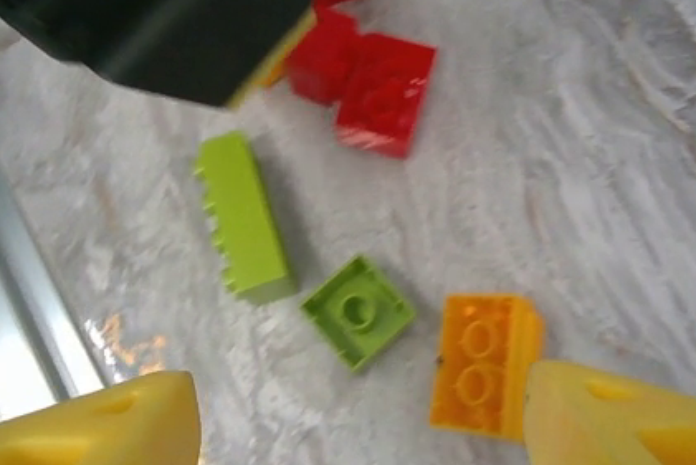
Which border of the frame, right or left, lies furthest from the orange-yellow brick located at (491, 331)?
A. left
B. right
A
Would a person facing the camera see the orange-yellow brick located at (491, 331) to the right of the green brick located at (359, 311)?
A. yes
B. no
B
